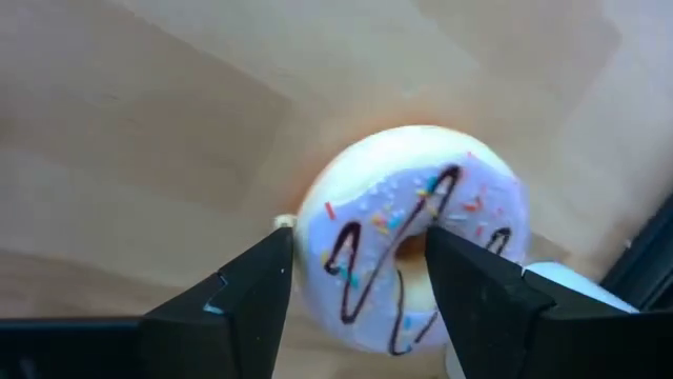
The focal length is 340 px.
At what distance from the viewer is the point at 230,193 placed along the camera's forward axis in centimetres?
11.5

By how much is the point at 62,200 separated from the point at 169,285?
43mm

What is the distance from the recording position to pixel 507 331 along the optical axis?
6.7 centimetres

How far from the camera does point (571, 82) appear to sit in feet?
0.492

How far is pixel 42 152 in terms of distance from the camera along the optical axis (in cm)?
9.3

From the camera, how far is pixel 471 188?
0.103 meters

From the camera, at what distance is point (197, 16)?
93mm

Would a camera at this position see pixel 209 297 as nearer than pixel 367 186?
Yes

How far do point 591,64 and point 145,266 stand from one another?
0.651ft

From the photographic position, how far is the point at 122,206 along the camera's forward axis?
0.104m

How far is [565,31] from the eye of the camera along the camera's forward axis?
0.138 metres

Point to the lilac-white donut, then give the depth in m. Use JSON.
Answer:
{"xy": [409, 242], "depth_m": 0.106}

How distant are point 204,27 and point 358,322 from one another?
0.321 feet

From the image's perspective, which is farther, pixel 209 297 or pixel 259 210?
pixel 259 210

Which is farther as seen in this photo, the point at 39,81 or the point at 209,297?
the point at 39,81

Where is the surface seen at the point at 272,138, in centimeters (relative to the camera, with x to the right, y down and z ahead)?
(-2.1, -1.7, 11.2)

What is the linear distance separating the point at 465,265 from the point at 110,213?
103 mm

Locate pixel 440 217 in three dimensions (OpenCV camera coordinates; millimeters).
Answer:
(31, 8, 102)
